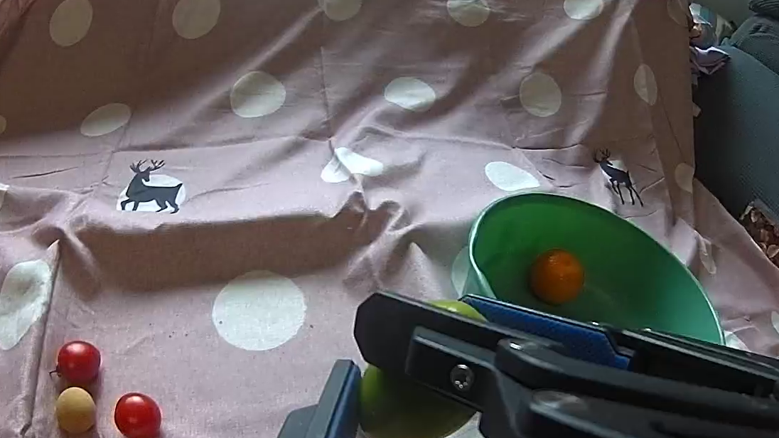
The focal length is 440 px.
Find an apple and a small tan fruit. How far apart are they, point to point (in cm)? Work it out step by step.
Apple: at (413, 414), depth ≈ 10.5 cm
Small tan fruit: at (75, 409), depth ≈ 17.3 cm
Gap in the image plane ≈ 20.2 cm
Depth gap = 17.3 - 10.5 = 6.8 cm
Distance = √(gap in the image plane² + depth gap²) = √(20.2² + 6.8²) = 21.3 cm
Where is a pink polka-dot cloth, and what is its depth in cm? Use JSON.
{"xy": [264, 169], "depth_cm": 39.7}
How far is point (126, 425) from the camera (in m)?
0.180
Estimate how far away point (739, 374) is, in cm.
9.0
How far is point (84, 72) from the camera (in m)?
0.383
